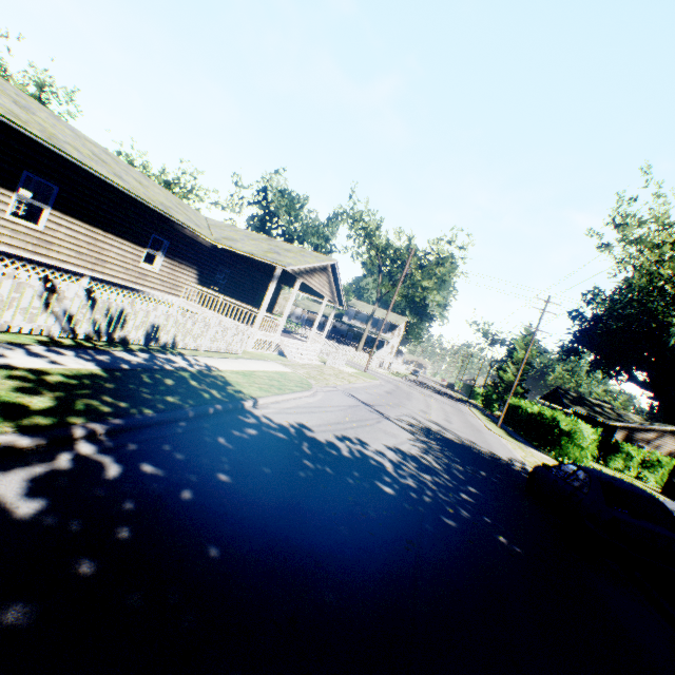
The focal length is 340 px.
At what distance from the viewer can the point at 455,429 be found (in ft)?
58.6

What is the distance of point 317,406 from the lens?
11.0m

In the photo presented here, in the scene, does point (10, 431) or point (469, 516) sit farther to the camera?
point (469, 516)

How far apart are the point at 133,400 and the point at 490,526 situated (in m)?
7.08

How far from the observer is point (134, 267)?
1504cm

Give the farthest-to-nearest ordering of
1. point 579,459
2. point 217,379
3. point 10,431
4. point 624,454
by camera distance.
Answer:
point 624,454, point 579,459, point 217,379, point 10,431

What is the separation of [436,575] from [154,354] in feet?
26.8

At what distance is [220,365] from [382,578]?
331 inches

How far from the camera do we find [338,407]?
12.0 m

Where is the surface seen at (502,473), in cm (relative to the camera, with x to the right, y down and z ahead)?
(582, 477, 1189)

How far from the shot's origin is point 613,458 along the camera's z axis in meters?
32.9

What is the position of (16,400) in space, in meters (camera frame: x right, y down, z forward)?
(-4.13, 0.81, 4.34)

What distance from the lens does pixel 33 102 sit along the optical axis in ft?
43.5

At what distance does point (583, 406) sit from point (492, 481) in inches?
1562

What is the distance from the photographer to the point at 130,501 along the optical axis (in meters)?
3.53

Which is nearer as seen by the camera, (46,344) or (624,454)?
(46,344)

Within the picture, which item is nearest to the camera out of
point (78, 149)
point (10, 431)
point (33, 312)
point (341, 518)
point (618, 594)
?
point (10, 431)

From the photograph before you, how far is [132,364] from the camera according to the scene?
7.55 metres

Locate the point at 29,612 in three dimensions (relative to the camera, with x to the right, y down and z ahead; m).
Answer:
(-2.01, 1.79, 2.20)

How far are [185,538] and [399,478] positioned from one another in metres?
5.03

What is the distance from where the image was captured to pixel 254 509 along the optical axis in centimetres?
421

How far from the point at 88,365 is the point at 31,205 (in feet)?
64.2

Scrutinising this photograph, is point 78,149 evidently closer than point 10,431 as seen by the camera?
No
